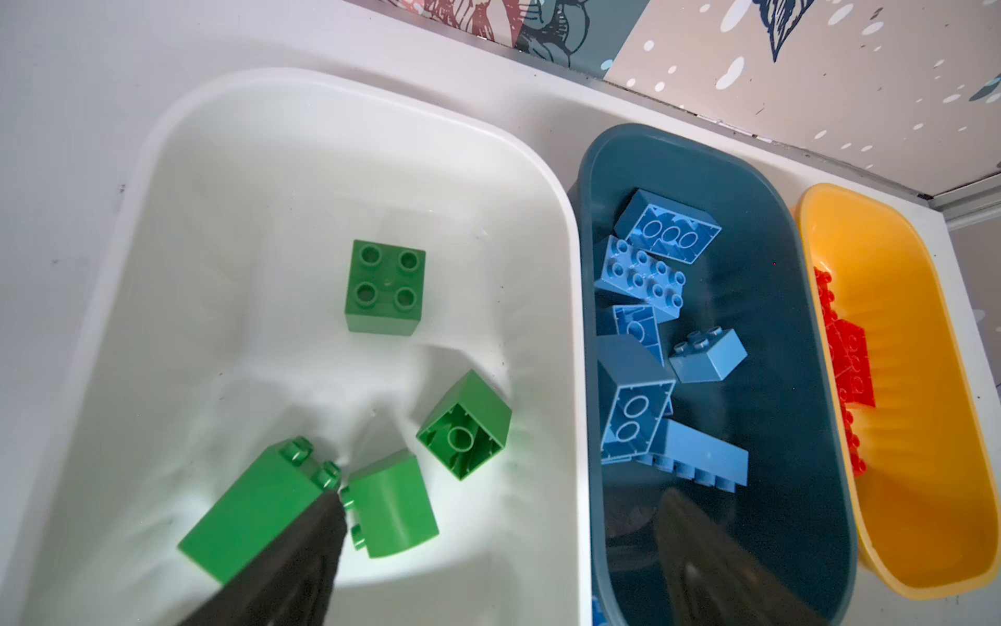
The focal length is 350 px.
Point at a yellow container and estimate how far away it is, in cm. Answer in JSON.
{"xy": [860, 244], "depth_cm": 30.6}
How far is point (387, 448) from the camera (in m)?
0.176
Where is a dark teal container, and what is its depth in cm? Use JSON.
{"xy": [787, 516], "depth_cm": 20.7}
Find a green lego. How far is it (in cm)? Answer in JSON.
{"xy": [383, 303], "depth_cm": 15.2}
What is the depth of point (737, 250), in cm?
24.8
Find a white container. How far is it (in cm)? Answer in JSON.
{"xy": [290, 164], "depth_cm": 17.0}
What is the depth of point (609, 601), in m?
0.132
